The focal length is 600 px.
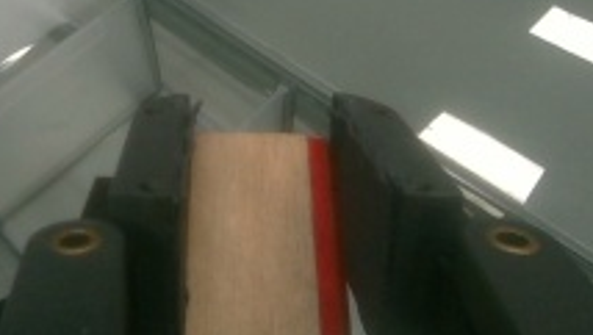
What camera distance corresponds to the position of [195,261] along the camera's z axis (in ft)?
0.28

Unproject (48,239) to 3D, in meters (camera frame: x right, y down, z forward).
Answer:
(-0.029, 0.008, 0.067)

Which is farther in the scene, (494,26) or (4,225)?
(494,26)

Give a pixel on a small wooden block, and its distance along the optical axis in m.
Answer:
[250,239], 0.089 m

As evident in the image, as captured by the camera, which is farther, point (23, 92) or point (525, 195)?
point (525, 195)

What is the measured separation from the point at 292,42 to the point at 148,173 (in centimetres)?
12.5

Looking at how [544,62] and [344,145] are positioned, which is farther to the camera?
[544,62]

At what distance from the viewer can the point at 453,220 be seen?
7.7 centimetres

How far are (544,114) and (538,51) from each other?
0.02 metres

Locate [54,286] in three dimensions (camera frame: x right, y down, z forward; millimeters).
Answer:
(-25, 12, 60)

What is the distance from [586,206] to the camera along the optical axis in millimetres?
170

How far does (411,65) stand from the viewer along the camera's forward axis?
0.626ft

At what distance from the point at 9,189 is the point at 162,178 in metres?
0.09

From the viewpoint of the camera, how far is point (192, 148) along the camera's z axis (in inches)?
3.61

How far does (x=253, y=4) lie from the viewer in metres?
0.20

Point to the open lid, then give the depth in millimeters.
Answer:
(478,20), 202 millimeters

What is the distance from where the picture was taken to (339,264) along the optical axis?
3.56 inches

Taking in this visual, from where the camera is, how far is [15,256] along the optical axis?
5.93 inches

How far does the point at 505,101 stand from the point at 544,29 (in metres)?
0.03
